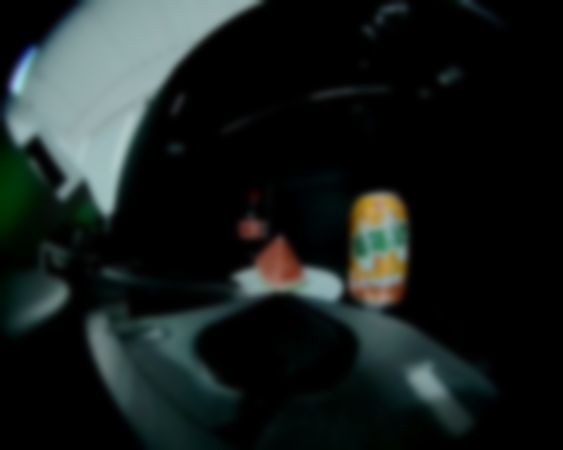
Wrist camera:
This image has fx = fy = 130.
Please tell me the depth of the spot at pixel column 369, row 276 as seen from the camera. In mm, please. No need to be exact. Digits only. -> 108
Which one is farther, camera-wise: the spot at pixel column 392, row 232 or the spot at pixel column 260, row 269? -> spot at pixel column 260, row 269
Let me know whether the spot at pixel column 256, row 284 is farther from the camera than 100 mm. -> Yes
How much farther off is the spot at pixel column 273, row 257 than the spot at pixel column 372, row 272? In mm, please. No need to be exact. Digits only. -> 50
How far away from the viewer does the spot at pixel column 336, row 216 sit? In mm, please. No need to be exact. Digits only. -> 288
